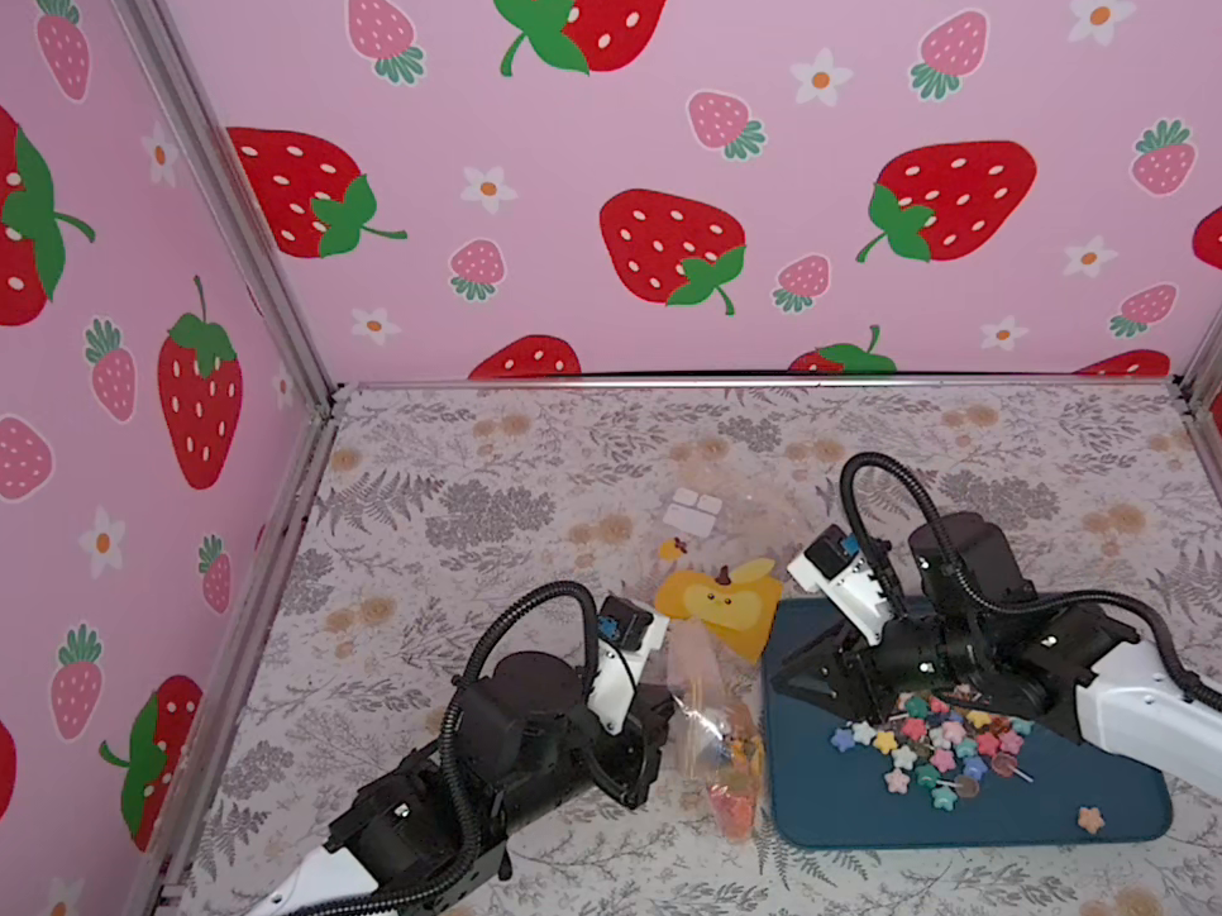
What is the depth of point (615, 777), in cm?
68.0
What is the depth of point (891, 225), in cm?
110.7
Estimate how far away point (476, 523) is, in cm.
110.8
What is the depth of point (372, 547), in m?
1.08
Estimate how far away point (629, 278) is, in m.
1.17
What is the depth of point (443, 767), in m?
0.59
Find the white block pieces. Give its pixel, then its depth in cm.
(688, 510), 106.9 cm
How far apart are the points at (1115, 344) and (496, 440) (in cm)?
83.3
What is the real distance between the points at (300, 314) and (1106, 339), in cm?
105.2
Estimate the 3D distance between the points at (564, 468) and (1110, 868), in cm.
73.5
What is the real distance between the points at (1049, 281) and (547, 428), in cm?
67.3
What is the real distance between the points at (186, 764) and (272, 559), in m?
0.26
